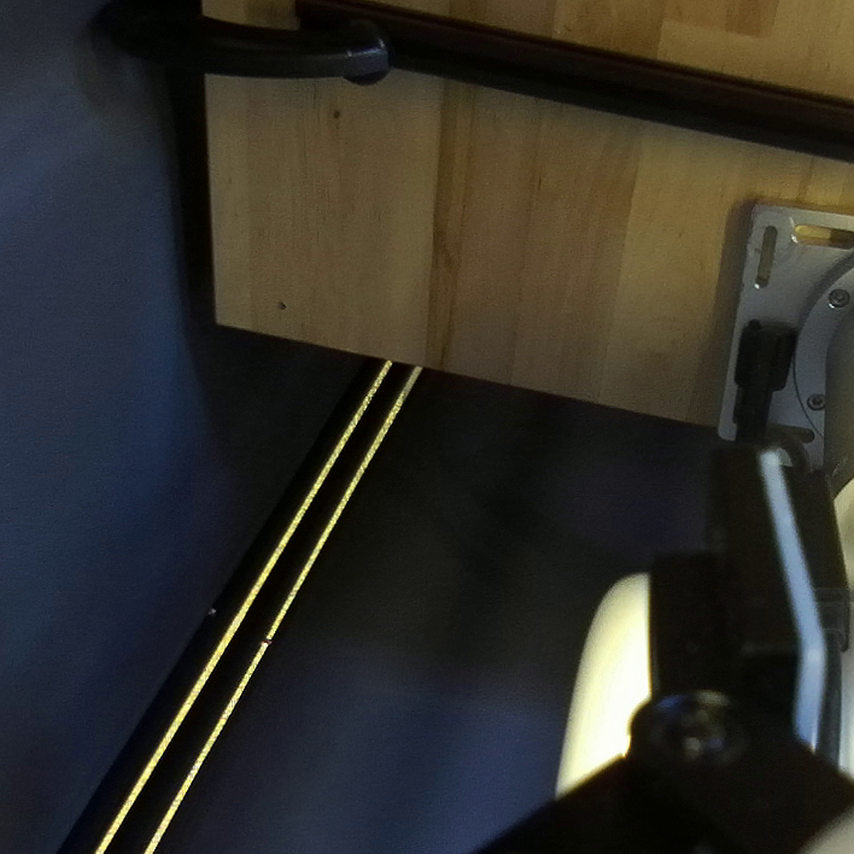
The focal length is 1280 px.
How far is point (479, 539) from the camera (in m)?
0.91
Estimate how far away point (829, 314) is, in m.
0.58
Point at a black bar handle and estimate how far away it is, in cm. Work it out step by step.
Location: (159, 33)
Endpoints: (96, 24), (388, 60)
Size in the image = sqrt((388 - 96)**2 + (60 - 24)**2) = 294 px
True size ~ 11.9 cm
Distance from the camera = focal length * true size / size in the image = 1280 * 11.9 / 294 = 51.8 cm
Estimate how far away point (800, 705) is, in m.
0.11
